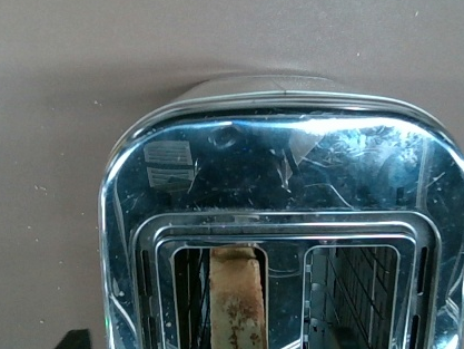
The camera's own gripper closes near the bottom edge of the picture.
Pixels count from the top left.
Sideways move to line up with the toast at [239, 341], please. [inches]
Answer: right 0.4 in
